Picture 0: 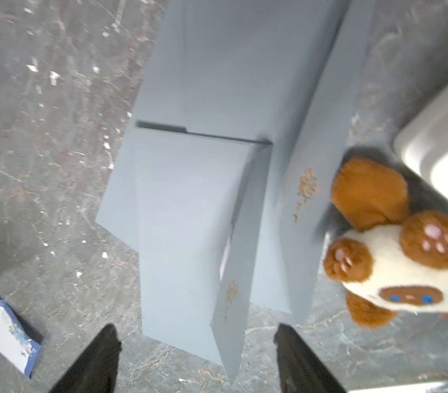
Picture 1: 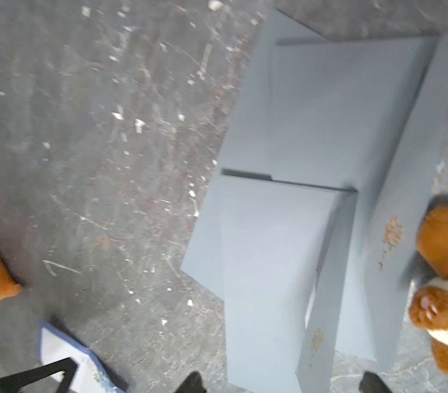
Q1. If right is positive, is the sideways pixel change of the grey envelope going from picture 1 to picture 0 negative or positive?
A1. Negative.

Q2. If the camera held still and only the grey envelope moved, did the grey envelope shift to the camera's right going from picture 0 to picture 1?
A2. Yes.

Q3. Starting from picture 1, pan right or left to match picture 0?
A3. Right.

